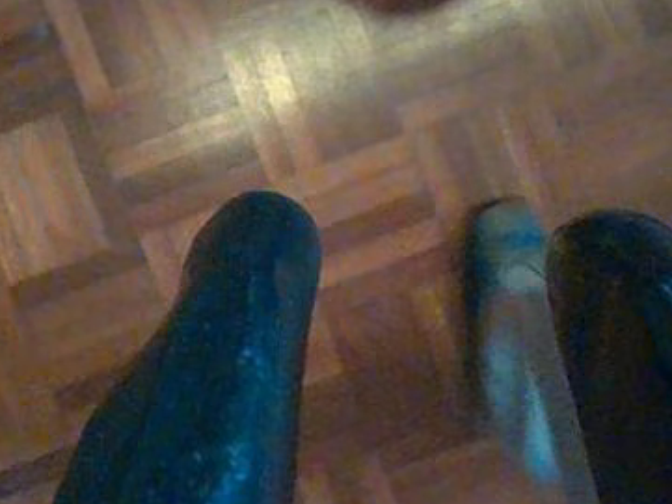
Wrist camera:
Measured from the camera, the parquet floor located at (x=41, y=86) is 644 mm away.
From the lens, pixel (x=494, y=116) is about 621 mm away.
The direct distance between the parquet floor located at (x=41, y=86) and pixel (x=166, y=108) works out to 108 mm.
